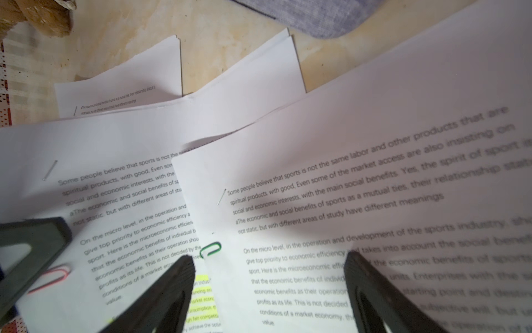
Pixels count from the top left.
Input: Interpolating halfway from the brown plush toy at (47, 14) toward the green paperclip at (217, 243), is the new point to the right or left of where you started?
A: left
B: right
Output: B
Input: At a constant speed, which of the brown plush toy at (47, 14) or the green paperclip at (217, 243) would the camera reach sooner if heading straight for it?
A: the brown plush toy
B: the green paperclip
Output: B
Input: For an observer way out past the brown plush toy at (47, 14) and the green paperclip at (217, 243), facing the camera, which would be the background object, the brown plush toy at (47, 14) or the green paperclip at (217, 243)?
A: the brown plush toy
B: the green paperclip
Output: B
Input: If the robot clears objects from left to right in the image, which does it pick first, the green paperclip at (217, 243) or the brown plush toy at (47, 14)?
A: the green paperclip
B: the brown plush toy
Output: B
